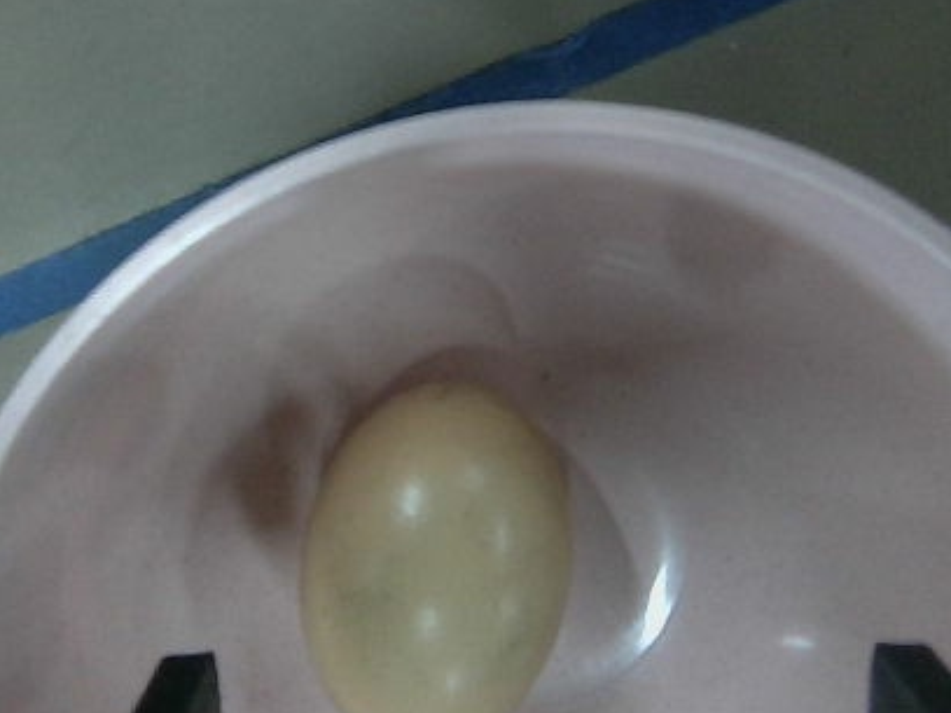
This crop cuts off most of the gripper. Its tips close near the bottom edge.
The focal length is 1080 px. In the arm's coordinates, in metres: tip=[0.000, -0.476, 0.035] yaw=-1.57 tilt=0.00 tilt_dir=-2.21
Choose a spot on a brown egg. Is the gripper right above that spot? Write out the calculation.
Brown egg: pixel (438, 566)
Spot straight below the gripper: (533, 663)
Gap right in the image: about -0.015 m
Gap up in the image: about 0.016 m
Image right, in the arm's axes = (cos(yaw), sin(yaw)) = (cos(-1.57), sin(-1.57)) = (0.001, -1.000)
Image up, in the arm's axes = (-sin(yaw), cos(yaw)) = (1.000, 0.001)
Move = gap right * image right + gap up * image up = -0.015 * (0.001, -1.000) + 0.016 * (1.000, 0.001) = (0.016, 0.015) m
New position = tip + move = (0.000, -0.476) + (0.016, 0.015) = (0.016, -0.461) m
Distance to move = sqrt(0.016^2 + 0.015^2) = 0.022 m
Lined up (within 0.02 m)? 0.022 >= 0.02, so no
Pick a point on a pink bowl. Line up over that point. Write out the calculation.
Pink bowl: pixel (821, 335)
Spot straight below the gripper: (533, 663)
Gap right in the image: about 0.047 m
Gap up in the image: about 0.049 m
Image right, in the arm's axes = (cos(yaw), sin(yaw)) = (cos(-1.57), sin(-1.57)) = (0.001, -1.000)
Image up, in the arm's axes = (-sin(yaw), cos(yaw)) = (1.000, 0.001)
Move = gap right * image right + gap up * image up = 0.047 * (0.001, -1.000) + 0.049 * (1.000, 0.001) = (0.049, -0.047) m
New position = tip + move = (0.000, -0.476) + (0.049, -0.047) = (0.049, -0.523) m
Distance to move = sqrt(0.049^2 + (-0.047)^2) = 0.068 m
Already lined up (within 0.02 m)? 0.068 >= 0.02, so no
